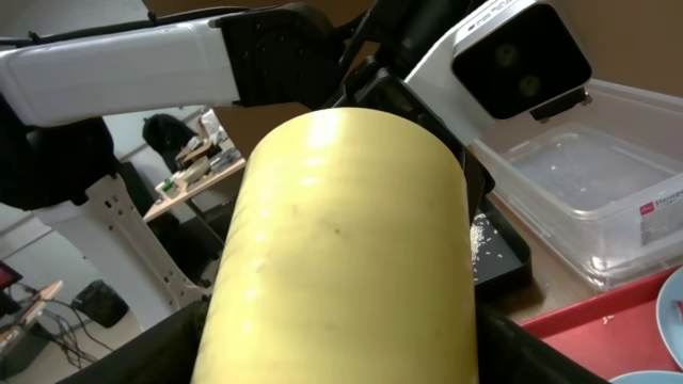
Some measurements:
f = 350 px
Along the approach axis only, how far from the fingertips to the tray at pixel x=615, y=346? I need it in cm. 15.8 centimetres
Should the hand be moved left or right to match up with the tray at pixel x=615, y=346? Right
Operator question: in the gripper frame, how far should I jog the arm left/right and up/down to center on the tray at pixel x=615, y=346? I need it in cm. Right: 25.4 centimetres / down: 19.0 centimetres
